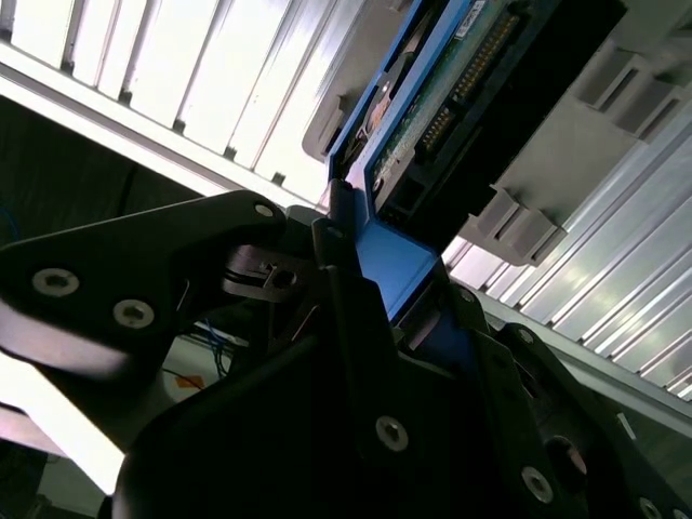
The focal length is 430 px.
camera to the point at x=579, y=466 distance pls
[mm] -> 94 mm, roughly.
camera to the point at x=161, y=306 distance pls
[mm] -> 72 mm, roughly.
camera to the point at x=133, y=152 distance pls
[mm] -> 317 mm, roughly.
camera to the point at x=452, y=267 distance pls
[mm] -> 364 mm, roughly.
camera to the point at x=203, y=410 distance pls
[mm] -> 62 mm, roughly.
